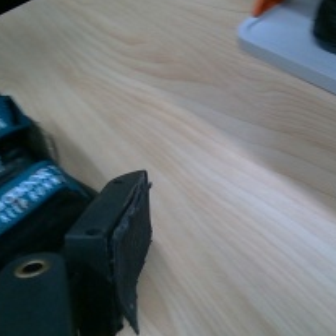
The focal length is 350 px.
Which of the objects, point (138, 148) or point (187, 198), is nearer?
point (187, 198)

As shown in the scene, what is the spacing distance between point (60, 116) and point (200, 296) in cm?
20.0

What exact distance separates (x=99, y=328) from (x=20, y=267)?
2.0 centimetres

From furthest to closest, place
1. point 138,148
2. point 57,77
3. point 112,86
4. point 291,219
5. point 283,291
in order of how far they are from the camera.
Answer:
point 57,77 > point 112,86 > point 138,148 > point 291,219 > point 283,291

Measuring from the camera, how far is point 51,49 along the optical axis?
390 millimetres

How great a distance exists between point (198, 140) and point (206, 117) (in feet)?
0.08

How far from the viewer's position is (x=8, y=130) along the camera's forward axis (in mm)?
184

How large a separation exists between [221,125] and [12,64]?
0.833ft

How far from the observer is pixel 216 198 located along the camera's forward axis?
21.6cm

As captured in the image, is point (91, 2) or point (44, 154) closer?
point (44, 154)

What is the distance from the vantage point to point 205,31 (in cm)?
33.9

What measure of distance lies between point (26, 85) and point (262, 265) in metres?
0.28

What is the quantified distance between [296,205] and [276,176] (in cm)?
2.4

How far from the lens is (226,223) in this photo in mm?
204

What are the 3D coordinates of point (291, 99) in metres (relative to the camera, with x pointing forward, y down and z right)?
(0.252, -0.051, 0.092)

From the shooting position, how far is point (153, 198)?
0.23 meters

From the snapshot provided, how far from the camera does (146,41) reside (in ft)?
1.16

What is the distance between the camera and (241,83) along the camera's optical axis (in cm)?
27.7

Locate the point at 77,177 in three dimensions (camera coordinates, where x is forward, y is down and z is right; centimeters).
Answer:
(26.1, 0.7, -6.3)

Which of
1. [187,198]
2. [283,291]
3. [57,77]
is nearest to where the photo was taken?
[283,291]

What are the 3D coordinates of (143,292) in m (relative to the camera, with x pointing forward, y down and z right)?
(0.192, 0.067, -0.012)

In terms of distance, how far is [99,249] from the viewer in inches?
2.74

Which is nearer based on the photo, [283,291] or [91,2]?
[283,291]
